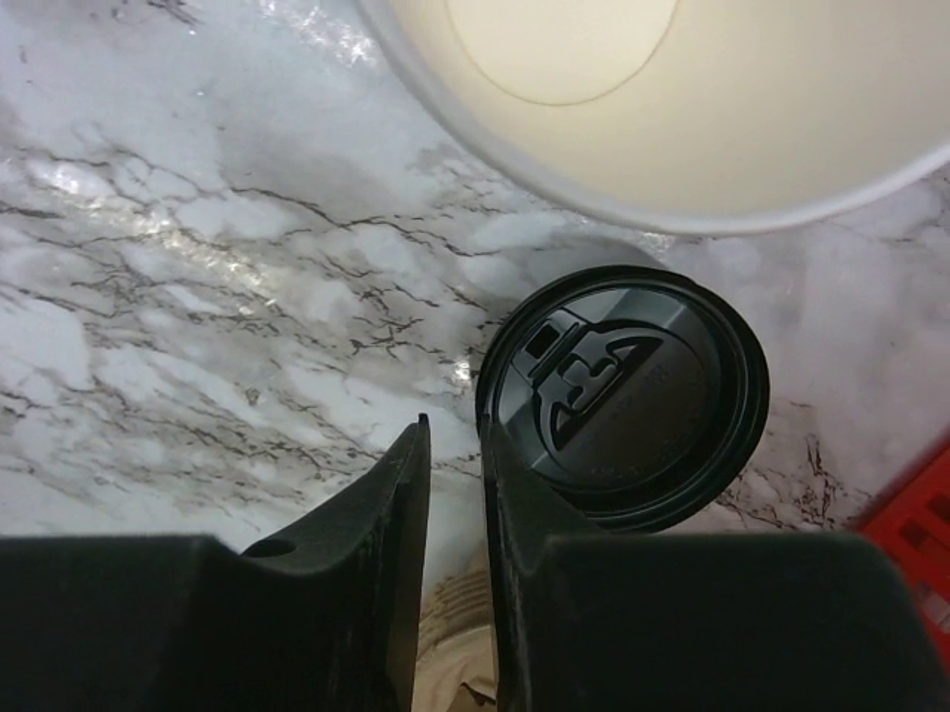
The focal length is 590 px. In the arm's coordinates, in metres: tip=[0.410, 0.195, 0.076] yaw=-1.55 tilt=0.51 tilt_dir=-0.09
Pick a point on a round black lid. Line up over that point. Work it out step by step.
Round black lid: at (625, 377)
Where the gripper would land: (450, 353)
Error right in the picture ~ 0.057 m
Error up in the picture ~ -0.002 m
Picture right, in the arm's axes = (cos(yaw), sin(yaw)) = (cos(-1.55), sin(-1.55)) = (0.021, -1.000)
Picture up, in the arm's axes = (-sin(yaw), cos(yaw)) = (1.000, 0.021)
Move = error right * picture right + error up * picture up = 0.057 * (0.021, -1.000) + (-0.002) * (1.000, 0.021) = (-0.001, -0.057) m
Goal = tip + move = (0.410, 0.195) + (-0.001, -0.057) = (0.409, 0.138) m
Distance to move = sqrt((-0.001)**2 + (-0.057)**2) = 0.057 m
Lined up to begin with (within 0.02 m)? 0.057 >= 0.02, so no
